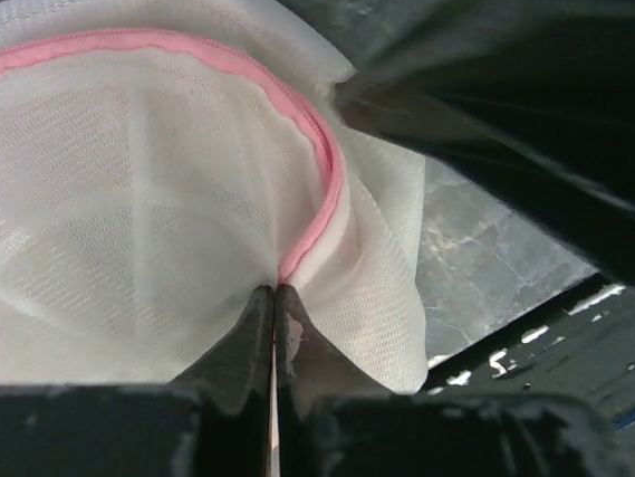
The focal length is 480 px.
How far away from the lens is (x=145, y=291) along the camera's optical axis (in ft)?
0.45

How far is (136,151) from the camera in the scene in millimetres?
128

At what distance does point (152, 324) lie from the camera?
13.9 centimetres

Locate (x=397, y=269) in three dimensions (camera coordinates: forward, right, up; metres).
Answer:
(0.163, 0.026, -0.010)

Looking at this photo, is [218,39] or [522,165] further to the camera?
[218,39]

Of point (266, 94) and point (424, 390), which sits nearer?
point (266, 94)

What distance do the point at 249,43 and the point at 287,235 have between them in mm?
58

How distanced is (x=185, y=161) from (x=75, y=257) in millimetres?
41

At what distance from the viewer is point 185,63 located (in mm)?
128

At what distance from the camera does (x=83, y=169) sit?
0.13 meters

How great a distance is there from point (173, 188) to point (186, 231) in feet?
0.04

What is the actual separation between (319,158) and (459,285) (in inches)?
3.19

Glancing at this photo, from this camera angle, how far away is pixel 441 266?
0.600 ft

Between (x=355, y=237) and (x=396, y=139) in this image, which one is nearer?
(x=396, y=139)

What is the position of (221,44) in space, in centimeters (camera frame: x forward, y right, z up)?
(12.9, -2.6, 5.3)

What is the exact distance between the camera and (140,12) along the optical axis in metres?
0.13

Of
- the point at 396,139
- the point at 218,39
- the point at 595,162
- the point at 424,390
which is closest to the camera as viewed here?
the point at 595,162

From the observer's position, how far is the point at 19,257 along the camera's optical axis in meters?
0.13

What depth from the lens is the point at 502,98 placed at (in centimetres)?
8.3

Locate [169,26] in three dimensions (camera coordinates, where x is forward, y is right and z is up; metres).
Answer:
(0.135, -0.043, 0.061)

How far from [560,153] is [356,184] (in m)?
0.08

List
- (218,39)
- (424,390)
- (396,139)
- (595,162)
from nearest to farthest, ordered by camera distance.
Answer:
(595,162)
(396,139)
(218,39)
(424,390)

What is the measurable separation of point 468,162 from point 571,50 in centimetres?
3.9
